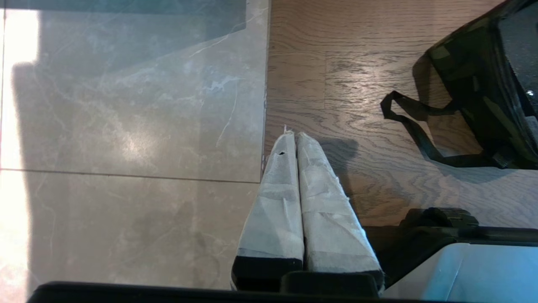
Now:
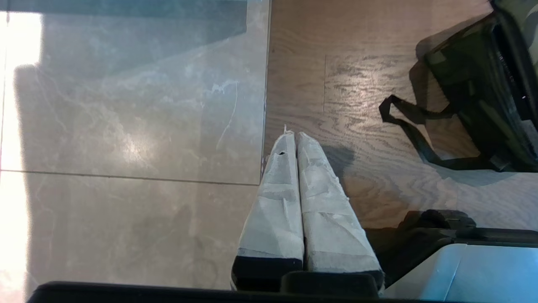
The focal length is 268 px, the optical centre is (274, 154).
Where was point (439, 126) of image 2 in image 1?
[441, 122]
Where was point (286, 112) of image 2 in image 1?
[286, 109]
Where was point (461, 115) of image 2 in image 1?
[464, 112]
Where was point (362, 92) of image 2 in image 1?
[363, 89]
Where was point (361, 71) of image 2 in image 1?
[362, 67]
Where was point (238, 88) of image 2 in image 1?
[238, 85]
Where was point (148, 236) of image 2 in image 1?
[148, 234]
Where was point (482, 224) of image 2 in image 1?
[484, 221]
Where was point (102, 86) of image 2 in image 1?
[101, 84]
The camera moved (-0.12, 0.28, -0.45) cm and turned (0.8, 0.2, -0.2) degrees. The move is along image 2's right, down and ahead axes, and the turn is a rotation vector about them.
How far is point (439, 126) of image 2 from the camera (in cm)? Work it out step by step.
In image 1: (441, 122)
Lens distortion: small
With the camera's turn undone = (441, 122) rotated by (-0.8, -0.2, 0.2) degrees = (440, 126)
Shift in x = 440 − 439 = 1 px, too small to triangulate
Depth by eye ≈ 59.4 cm
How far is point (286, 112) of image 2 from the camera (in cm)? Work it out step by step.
In image 1: (286, 109)
Lens distortion: small
With the camera's turn undone = (286, 109) rotated by (-0.8, -0.2, 0.2) degrees = (285, 113)
Shift in x = 285 − 286 = -1 px, too small to triangulate
Depth by eye ≈ 59.8 cm
